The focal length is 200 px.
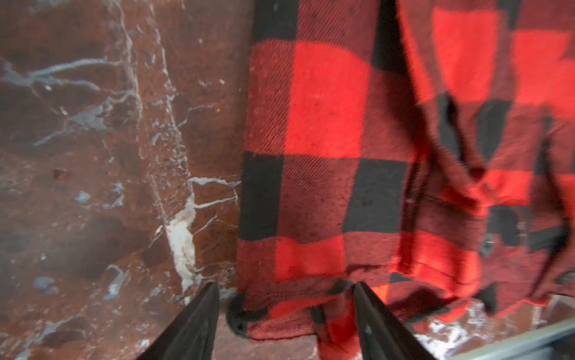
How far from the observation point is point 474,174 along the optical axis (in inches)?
3.77

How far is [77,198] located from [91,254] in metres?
0.023

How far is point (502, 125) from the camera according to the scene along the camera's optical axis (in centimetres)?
11.3

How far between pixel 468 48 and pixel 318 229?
0.345 feet

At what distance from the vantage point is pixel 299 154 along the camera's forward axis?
0.081m

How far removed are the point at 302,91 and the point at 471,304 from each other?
205 millimetres

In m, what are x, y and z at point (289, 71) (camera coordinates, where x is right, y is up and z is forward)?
(0.001, 0.037, 0.075)

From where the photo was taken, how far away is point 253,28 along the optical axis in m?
0.085

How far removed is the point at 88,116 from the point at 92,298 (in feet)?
0.239

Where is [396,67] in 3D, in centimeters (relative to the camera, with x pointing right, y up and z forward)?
(5.1, 4.9, 9.4)

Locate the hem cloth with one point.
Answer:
[280, 314]

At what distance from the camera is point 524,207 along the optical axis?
0.119 m

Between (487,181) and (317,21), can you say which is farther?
(487,181)

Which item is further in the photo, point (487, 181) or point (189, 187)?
point (487, 181)

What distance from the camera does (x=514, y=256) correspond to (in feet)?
0.379

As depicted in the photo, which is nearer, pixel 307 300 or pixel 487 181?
pixel 307 300

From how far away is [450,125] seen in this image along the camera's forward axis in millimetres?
94

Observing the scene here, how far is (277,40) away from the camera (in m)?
0.074
